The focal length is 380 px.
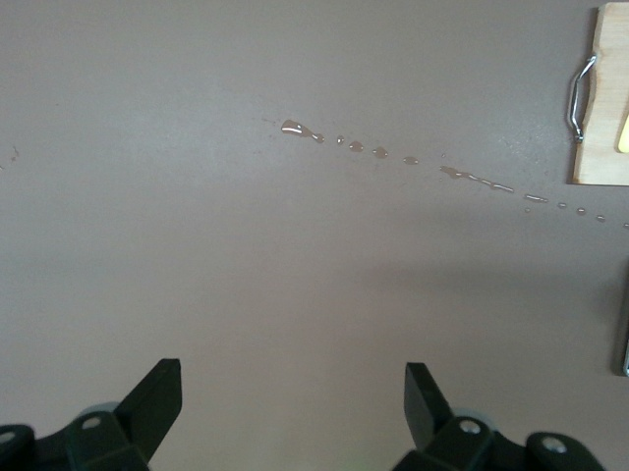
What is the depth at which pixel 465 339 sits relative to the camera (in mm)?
612

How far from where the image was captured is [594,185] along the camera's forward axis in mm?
559

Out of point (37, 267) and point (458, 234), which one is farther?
point (37, 267)

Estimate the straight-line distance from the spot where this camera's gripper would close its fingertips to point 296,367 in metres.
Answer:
0.496

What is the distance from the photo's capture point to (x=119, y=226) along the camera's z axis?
609mm

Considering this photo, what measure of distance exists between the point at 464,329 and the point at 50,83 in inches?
29.41

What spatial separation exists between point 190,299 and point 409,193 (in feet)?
1.278

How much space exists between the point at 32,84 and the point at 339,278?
1.822ft

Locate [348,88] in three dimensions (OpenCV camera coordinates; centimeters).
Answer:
(4.5, -22.0, 55.4)

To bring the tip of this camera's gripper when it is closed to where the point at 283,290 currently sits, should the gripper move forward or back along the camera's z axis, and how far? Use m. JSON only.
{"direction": "forward", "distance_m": 0.449}

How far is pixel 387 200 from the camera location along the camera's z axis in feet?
1.903

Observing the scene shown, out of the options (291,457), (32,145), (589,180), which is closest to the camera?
(589,180)

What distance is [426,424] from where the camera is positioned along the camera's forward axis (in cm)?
12.2

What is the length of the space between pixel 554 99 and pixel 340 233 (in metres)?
0.363

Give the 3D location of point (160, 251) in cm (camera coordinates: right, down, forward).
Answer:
(-25.3, 1.9, 61.3)

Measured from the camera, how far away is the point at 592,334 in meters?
0.599

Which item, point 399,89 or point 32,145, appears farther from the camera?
point 32,145

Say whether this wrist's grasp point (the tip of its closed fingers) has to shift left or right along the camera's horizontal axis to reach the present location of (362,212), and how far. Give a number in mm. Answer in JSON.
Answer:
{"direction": "right", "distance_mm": 79}

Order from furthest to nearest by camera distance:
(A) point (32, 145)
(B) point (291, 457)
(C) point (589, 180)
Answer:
(B) point (291, 457) > (A) point (32, 145) > (C) point (589, 180)

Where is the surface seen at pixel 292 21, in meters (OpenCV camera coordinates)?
(-0.036, -0.313, 0.540)

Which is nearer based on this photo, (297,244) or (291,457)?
(297,244)

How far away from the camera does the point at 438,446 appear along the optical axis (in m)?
0.098

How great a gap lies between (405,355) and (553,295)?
0.250m

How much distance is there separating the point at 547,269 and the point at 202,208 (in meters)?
0.545

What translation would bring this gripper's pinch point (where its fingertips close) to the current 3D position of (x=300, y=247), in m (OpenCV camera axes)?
(-0.017, -0.050, 0.436)

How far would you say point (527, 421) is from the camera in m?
0.631

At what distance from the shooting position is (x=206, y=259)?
61.1 cm
